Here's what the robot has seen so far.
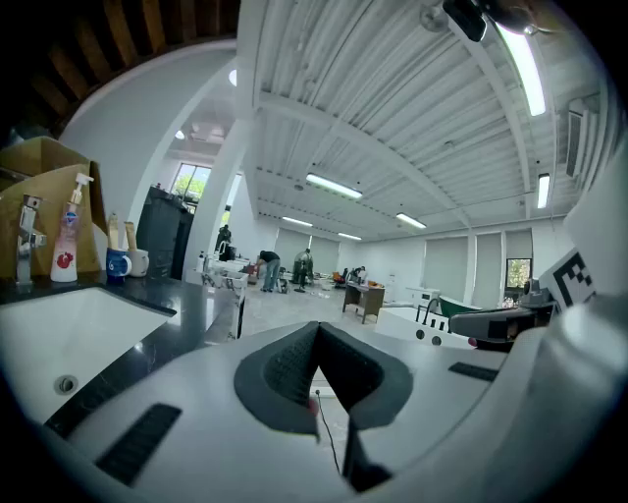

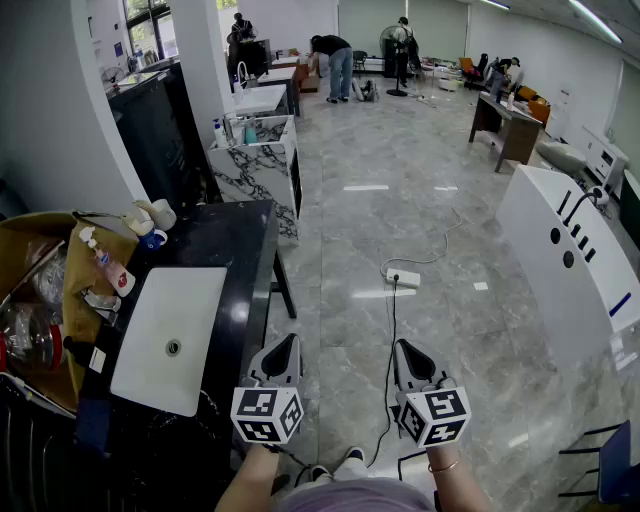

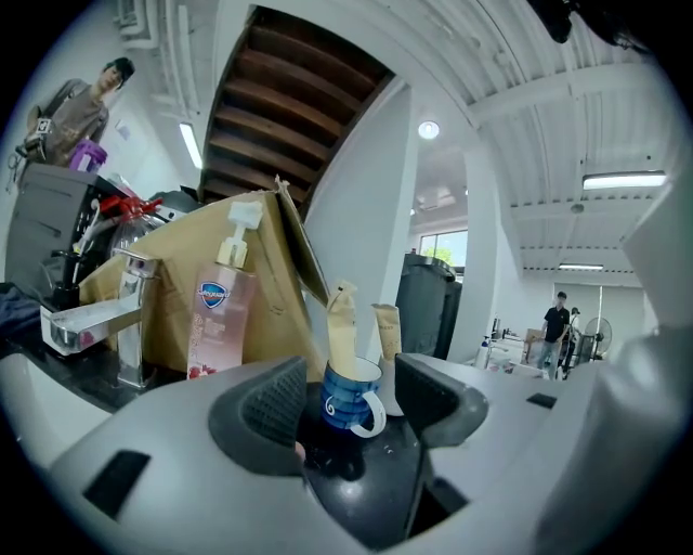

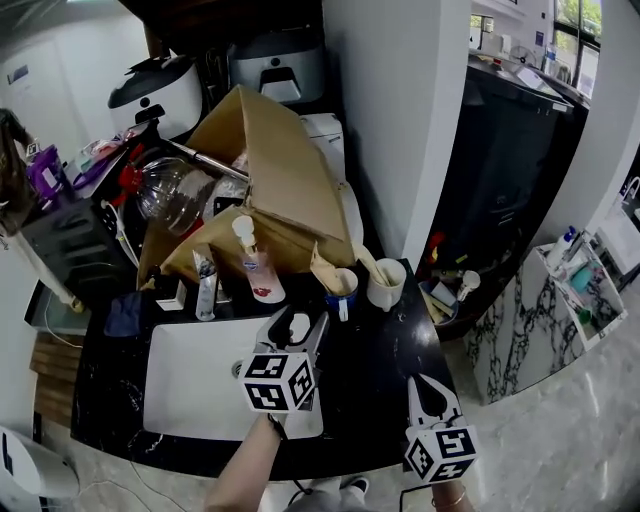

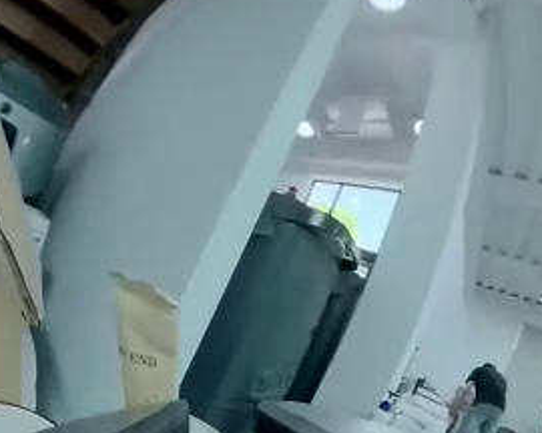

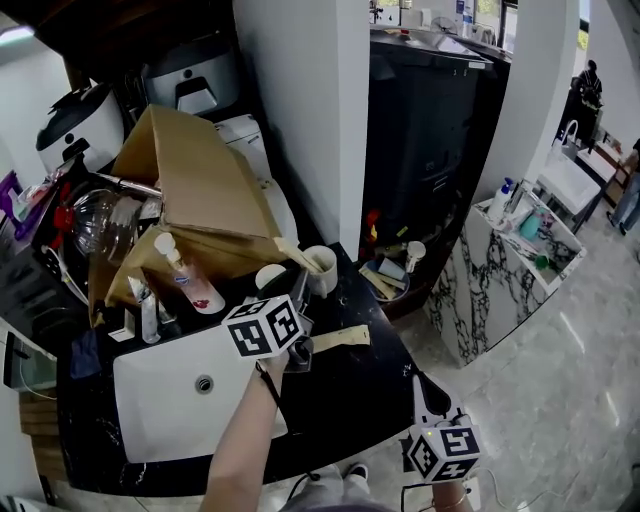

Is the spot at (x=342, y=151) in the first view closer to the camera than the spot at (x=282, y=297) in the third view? no
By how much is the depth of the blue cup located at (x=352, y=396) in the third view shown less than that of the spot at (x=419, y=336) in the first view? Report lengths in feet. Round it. 4 ft
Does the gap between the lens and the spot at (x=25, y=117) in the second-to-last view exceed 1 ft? yes
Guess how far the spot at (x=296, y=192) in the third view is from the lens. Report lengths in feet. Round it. 5 ft
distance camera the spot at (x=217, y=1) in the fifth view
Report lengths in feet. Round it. 4 ft
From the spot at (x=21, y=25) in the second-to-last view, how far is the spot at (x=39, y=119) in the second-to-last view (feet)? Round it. 3 ft
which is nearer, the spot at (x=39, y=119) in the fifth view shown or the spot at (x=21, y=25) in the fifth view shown the spot at (x=39, y=119) in the fifth view shown
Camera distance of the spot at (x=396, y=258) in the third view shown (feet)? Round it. 2 ft
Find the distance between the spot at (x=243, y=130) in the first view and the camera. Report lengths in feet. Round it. 5 ft
